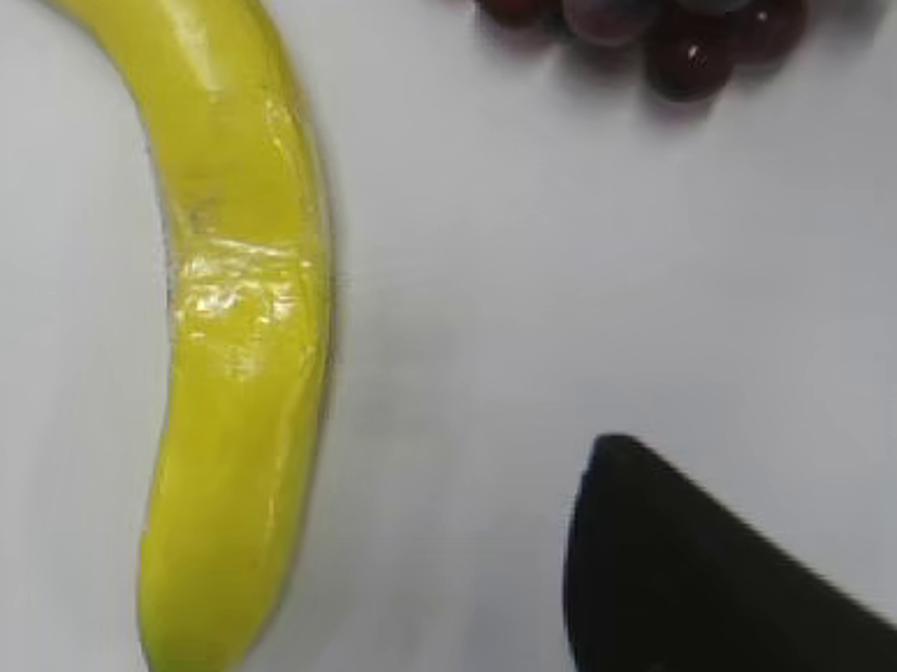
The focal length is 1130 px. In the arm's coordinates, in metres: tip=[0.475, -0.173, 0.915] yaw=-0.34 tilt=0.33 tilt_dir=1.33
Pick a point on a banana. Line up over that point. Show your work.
Banana: pixel (223, 253)
Spot straight below the gripper: (281, 384)
Error right in the picture ~ -0.011 m
Error up in the picture ~ 0.026 m
Picture right, in the arm's axes = (cos(yaw), sin(yaw)) = (cos(-0.34), sin(-0.34)) = (0.943, -0.333)
Picture up, in the arm's axes = (-sin(yaw), cos(yaw)) = (0.333, 0.943)
Move = error right * picture right + error up * picture up = -0.011 * (0.943, -0.333) + 0.026 * (0.333, 0.943) = (-0.002, 0.028) m
Goal = tip + move = (0.475, -0.173) + (-0.002, 0.028) = (0.473, -0.145) m
Distance to move = sqrt((-0.002)**2 + 0.028**2) = 0.028 m
Lined up before moving (within 0.02 m)? 0.028 >= 0.02, so no
